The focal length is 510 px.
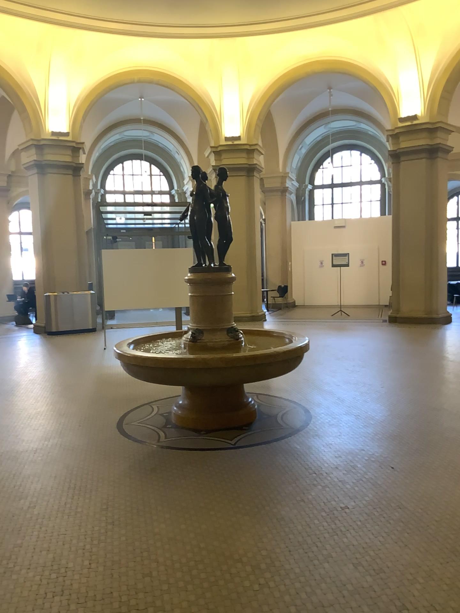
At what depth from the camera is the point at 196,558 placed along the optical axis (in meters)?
2.70

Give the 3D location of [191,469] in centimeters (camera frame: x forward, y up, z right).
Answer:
(385, -129, -28)

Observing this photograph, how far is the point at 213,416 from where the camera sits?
4.85 metres

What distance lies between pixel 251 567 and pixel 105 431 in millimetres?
2516

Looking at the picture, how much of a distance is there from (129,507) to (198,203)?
2.83 m

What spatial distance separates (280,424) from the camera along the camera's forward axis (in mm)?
4836

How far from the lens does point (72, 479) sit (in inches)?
146

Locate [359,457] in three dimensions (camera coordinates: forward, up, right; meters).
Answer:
(3.98, -1.23, 1.02)

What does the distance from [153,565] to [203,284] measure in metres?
2.76

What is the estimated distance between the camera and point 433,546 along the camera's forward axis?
9.02ft

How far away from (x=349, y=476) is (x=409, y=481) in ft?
1.33

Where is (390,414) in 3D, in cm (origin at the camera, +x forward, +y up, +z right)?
(489, -110, 156)

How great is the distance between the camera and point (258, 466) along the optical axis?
3869 mm

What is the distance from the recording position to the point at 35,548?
283 centimetres

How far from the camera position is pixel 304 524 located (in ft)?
9.84

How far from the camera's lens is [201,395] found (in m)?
4.89
